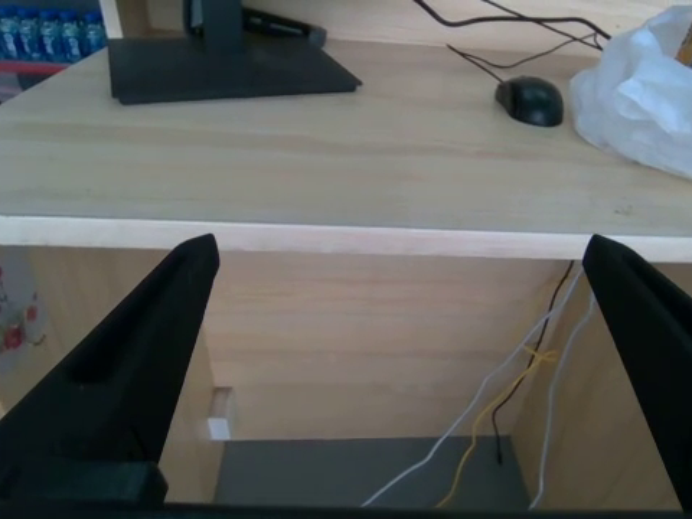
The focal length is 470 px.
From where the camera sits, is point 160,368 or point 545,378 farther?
point 545,378

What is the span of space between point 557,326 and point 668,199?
66.2 cm

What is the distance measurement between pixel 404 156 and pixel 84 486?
32.4cm

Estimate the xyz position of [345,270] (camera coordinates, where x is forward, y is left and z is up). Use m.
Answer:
(0.865, 0.002, -0.022)

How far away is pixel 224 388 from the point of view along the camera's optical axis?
1074mm

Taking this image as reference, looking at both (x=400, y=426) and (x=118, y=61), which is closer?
(x=118, y=61)

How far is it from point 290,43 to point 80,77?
0.22m

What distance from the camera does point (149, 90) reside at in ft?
1.35

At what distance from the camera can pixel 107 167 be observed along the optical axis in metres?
0.33

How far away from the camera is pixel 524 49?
0.65 m

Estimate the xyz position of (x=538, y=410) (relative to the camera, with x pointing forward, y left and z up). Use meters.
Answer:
(1.016, -0.424, -0.334)

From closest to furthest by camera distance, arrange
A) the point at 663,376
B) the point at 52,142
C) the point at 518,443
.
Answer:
the point at 663,376
the point at 52,142
the point at 518,443

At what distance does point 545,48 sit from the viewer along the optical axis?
64.7cm

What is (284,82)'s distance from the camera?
1.467 ft

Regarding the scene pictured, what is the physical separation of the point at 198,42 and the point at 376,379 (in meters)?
0.78

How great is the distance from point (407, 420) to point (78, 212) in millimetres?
1001

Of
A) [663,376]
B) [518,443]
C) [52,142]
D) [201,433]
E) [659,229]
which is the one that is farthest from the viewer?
[518,443]

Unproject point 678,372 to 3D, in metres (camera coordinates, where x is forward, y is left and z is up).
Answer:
(0.087, -0.064, -0.022)

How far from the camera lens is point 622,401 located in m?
0.76

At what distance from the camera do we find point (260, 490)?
1.08m

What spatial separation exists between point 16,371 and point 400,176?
343 mm

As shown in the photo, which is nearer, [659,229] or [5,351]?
[659,229]

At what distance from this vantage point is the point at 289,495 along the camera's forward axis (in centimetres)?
106.6
